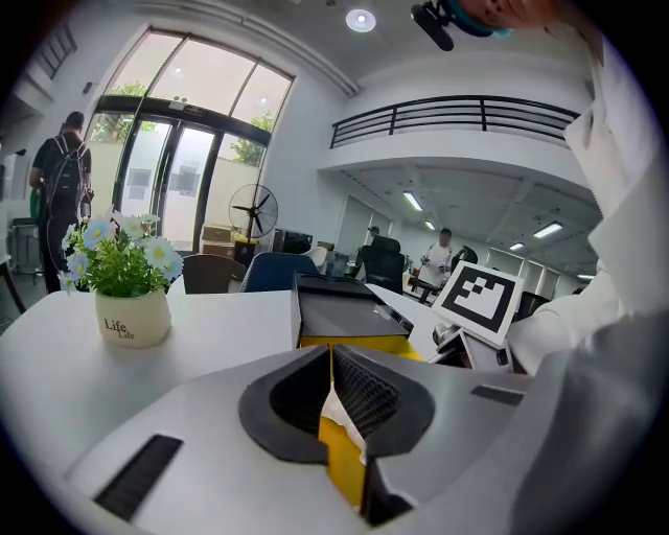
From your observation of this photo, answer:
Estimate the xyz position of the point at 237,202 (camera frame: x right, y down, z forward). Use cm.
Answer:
(-174.2, -123.2, 259.4)

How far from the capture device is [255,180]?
2.786 meters

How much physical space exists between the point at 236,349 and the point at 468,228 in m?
6.132

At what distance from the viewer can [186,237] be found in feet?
7.302

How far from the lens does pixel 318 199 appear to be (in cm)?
360.7

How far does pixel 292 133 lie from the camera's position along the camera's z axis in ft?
8.629

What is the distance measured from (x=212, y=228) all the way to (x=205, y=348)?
273.6cm

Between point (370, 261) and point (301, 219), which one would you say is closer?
point (370, 261)

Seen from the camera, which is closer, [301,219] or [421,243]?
[301,219]

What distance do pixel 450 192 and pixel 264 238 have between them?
400.1 cm

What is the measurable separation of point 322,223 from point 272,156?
6.329 feet

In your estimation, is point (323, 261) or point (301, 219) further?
point (301, 219)

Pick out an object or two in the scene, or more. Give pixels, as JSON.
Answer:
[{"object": "person", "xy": [59, 188]}]

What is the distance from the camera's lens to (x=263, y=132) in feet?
7.976

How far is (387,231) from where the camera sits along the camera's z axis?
5929 millimetres

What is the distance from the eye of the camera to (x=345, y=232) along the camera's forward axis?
4590 millimetres

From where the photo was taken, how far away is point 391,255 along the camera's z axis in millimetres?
1553

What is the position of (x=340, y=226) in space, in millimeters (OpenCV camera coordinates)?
(269, -1161, 4324)
